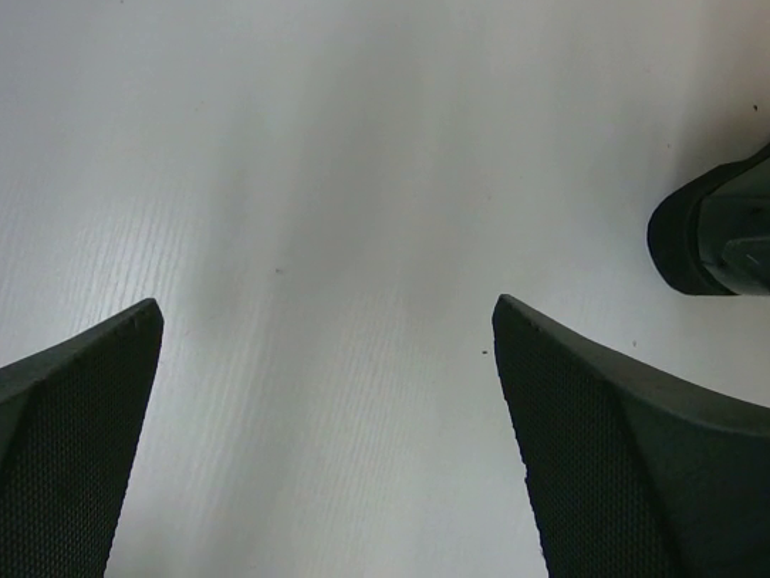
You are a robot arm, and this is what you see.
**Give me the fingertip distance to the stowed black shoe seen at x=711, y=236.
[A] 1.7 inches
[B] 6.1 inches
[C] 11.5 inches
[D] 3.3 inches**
C

